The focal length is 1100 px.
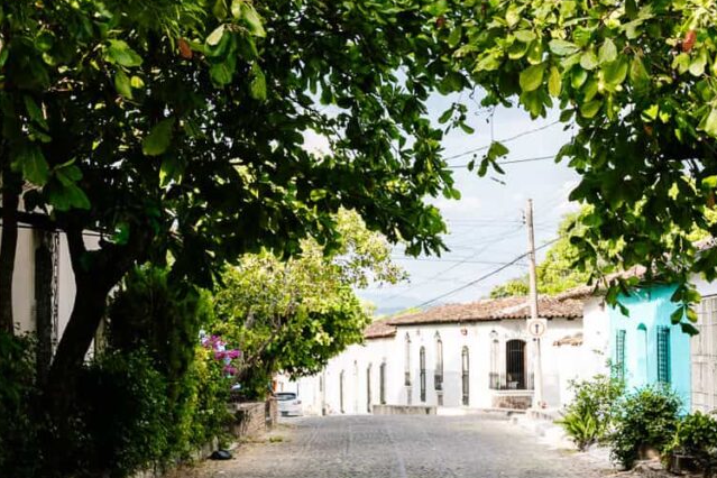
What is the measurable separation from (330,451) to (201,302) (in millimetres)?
4395

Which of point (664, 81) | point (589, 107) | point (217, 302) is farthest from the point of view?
point (217, 302)

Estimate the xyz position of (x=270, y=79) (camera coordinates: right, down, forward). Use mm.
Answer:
(-748, -1373, 9548)

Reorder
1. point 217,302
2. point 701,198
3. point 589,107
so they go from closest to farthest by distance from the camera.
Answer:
point 589,107 → point 701,198 → point 217,302

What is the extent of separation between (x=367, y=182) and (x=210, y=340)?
11.0m

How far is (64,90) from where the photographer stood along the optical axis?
935 centimetres

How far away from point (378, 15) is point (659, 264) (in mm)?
3222

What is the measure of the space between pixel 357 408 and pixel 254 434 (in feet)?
135

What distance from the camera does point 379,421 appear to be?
3485cm

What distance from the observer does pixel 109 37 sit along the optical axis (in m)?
6.49

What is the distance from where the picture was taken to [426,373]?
54477 millimetres

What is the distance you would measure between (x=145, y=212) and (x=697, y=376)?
12920 mm

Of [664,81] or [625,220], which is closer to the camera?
[664,81]

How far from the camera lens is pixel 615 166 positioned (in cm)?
677

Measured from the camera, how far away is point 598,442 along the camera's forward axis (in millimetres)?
18666

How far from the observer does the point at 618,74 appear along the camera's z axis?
5.15 meters

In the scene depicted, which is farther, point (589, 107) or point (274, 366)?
point (274, 366)

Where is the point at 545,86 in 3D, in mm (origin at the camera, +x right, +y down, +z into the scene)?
(1056, -856, 6155)

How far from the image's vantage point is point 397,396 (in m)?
58.4

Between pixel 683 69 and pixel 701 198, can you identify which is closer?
pixel 683 69

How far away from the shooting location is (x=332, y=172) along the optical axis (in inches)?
410

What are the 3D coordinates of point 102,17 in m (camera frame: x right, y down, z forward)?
(-1.42, -1.23, 6.26)

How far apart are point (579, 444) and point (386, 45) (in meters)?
12.4
